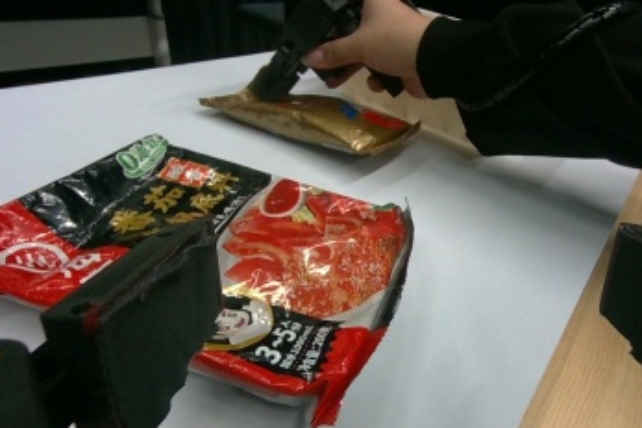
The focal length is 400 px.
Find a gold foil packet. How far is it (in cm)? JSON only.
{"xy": [322, 121], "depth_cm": 34.5}
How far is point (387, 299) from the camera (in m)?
0.181
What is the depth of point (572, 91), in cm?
28.0
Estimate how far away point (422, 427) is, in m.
0.170
